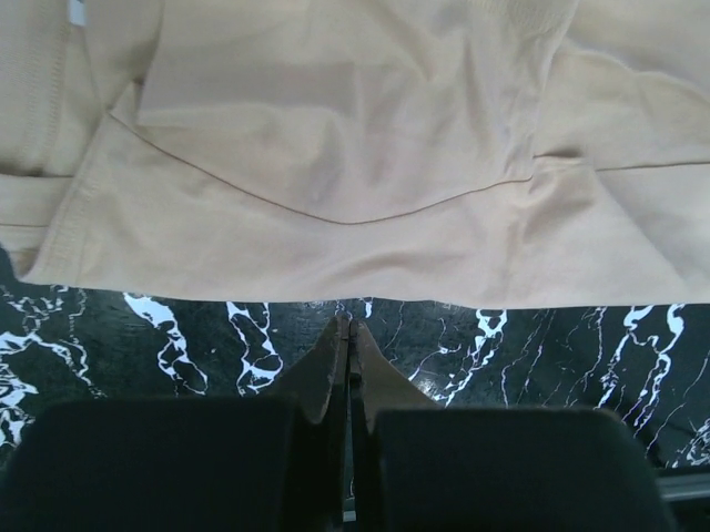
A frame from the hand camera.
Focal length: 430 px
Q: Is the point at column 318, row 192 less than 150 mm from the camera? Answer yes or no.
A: no
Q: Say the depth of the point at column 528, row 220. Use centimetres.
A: Looks like 27.1 cm.
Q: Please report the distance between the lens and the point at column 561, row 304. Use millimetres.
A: Roughly 290 mm.
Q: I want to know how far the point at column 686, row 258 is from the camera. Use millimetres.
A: That's 314 mm.
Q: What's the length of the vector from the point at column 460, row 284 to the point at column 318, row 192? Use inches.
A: Straight line: 4.4 in.
